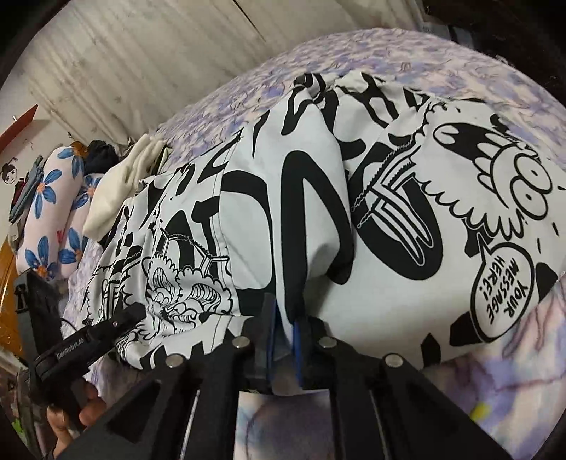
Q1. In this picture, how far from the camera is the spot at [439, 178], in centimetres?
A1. 11.7 centimeters

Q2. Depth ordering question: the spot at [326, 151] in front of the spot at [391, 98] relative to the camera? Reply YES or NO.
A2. YES

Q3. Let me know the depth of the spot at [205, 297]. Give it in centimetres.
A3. 15.4 centimeters

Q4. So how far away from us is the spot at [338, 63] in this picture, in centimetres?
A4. 36.4 centimeters

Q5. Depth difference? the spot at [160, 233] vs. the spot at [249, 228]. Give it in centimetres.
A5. 5.5 centimeters

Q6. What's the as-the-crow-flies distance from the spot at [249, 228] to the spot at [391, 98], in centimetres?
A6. 20.4 centimeters

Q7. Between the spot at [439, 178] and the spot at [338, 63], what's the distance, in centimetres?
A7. 44.6 centimeters

